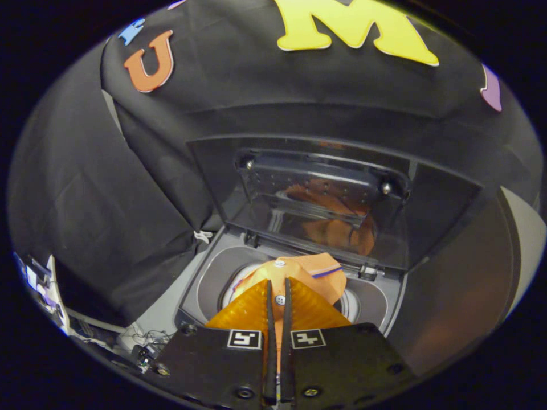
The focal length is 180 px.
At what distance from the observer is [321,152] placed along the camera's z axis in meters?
0.163

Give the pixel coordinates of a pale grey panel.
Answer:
(529, 250)

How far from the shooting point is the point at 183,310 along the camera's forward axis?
258 mm

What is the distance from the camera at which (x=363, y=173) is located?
0.158 metres

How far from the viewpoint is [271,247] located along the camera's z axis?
1.182 ft

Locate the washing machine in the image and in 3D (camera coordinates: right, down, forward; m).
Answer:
(207, 273), at (-0.136, 0.160, 0.334)

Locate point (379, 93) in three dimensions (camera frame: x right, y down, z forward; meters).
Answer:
(0.236, -0.293, 0.285)

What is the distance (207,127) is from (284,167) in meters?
0.482

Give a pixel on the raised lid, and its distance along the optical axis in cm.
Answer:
(333, 199), 19.7 cm

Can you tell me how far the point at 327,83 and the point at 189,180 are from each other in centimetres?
77.7

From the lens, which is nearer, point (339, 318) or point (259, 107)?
point (339, 318)

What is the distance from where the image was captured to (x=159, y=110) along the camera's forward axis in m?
0.502

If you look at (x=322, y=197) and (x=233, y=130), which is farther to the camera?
(x=233, y=130)

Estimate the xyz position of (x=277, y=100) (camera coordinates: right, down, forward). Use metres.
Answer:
(0.006, -0.305, 0.394)

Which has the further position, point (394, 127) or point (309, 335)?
point (394, 127)

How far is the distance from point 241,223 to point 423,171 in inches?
11.82

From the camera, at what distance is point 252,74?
34.3cm

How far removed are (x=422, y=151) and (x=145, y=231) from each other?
1.296m

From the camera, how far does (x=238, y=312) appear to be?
0.087m

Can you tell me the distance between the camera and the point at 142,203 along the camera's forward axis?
0.764 m
